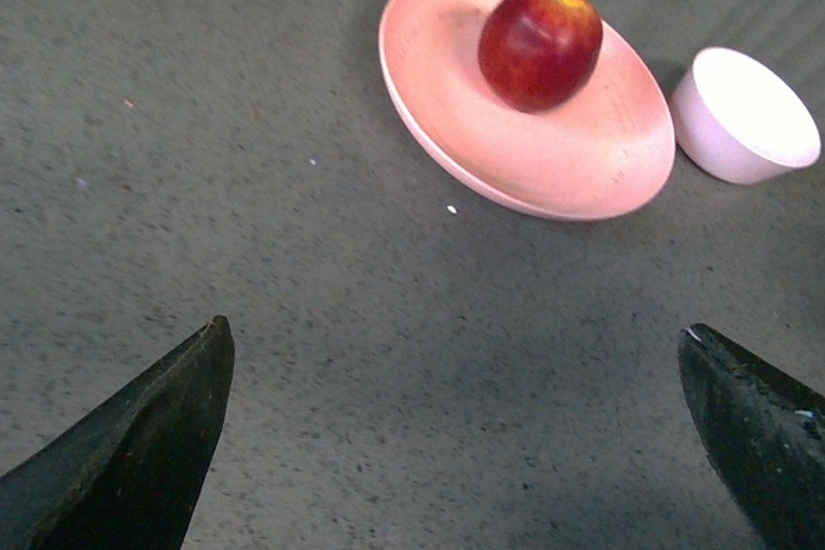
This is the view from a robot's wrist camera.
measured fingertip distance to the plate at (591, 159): 32.1 cm
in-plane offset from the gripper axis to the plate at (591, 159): 12.6 cm to the right, then 8.6 cm down
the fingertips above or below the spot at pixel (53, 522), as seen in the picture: above
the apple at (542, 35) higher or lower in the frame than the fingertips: higher
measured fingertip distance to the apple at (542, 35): 28.9 cm
